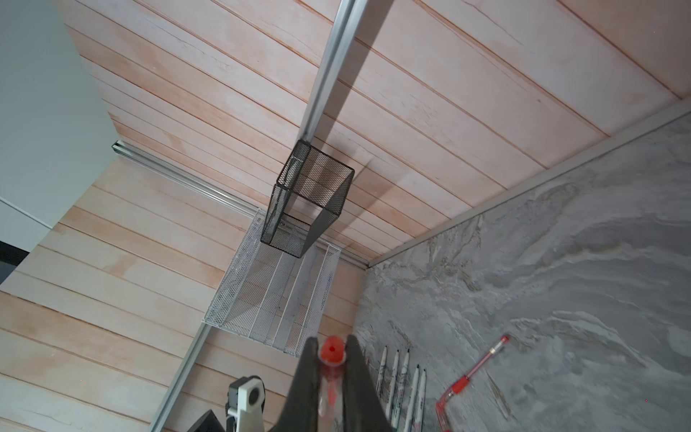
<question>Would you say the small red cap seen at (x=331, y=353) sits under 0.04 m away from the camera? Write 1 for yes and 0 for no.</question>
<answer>0</answer>
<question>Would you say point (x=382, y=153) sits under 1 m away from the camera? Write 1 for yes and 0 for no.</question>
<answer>1</answer>
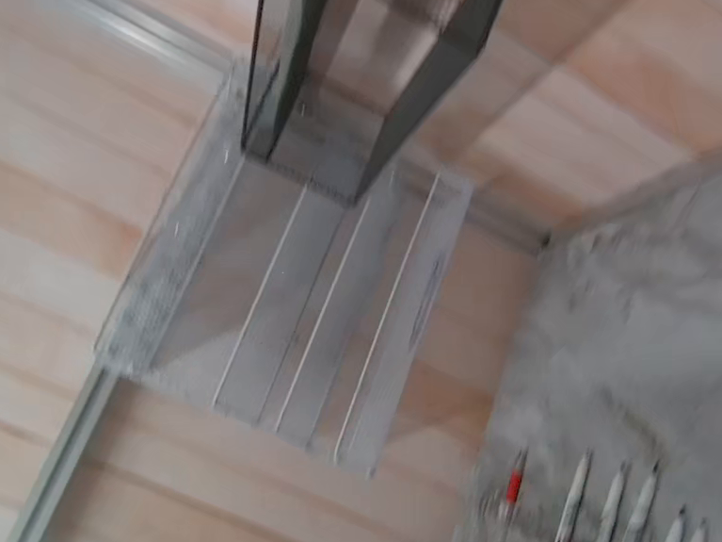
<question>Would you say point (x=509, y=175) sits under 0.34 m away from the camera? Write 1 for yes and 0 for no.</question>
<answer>0</answer>
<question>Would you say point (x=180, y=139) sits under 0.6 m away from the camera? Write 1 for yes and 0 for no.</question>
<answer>0</answer>
